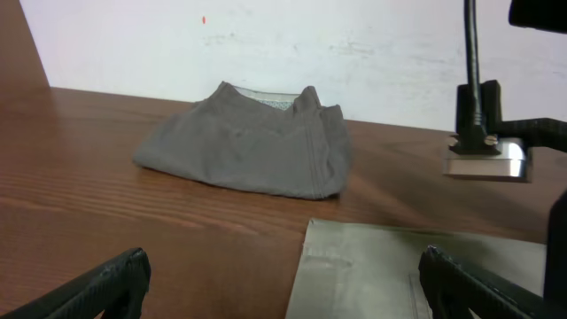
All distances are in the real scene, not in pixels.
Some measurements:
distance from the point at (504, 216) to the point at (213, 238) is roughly 382 mm
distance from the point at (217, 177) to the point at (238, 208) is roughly 54 mm
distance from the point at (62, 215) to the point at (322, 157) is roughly 321 mm
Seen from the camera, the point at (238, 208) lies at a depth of 354 mm.
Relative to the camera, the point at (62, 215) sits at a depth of 321 mm.
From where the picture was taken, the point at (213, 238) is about 312 mm away.
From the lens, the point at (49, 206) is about 330 mm away.
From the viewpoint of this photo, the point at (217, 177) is 378 mm away.
